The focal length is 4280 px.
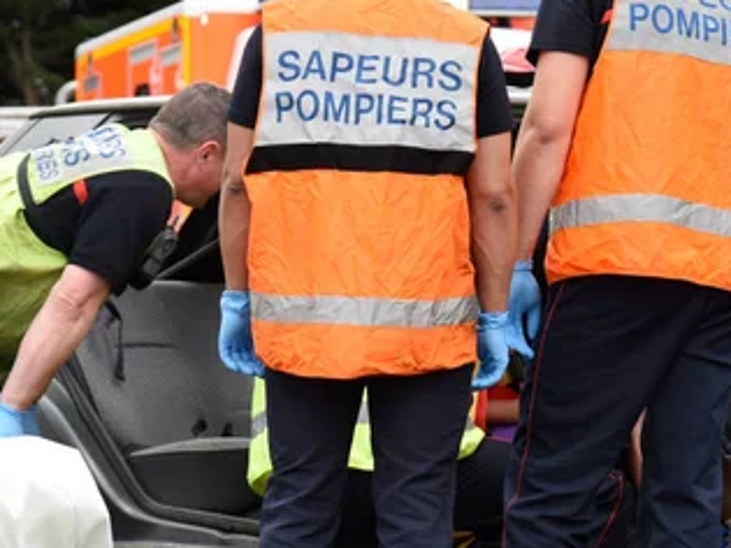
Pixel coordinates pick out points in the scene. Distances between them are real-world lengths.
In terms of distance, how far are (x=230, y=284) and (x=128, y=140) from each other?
80 centimetres

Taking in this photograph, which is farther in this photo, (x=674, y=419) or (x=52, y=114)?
(x=52, y=114)

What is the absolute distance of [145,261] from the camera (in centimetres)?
1017

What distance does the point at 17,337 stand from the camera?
1026 centimetres

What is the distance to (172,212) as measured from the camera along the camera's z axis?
1078 cm

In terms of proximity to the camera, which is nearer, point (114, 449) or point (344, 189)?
point (344, 189)

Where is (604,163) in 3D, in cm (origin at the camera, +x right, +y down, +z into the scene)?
(52, -24, 927)

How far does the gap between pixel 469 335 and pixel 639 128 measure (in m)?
0.59

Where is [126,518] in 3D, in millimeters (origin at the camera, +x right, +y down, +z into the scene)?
(-593, 608, 10628)

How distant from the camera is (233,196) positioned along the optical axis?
9.22m

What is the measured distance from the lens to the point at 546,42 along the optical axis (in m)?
9.26

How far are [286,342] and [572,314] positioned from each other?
2.35ft

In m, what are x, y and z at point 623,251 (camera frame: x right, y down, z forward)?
(0.55, -0.05, 9.20)

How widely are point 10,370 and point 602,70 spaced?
1.84 meters

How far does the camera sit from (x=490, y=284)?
924 cm

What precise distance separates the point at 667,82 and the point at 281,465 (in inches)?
46.2

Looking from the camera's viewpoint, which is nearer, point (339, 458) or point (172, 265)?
point (339, 458)

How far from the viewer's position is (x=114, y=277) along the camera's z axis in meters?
9.77

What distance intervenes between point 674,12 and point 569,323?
717 mm

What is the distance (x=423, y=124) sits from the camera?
8.94 m

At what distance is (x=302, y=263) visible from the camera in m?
9.00
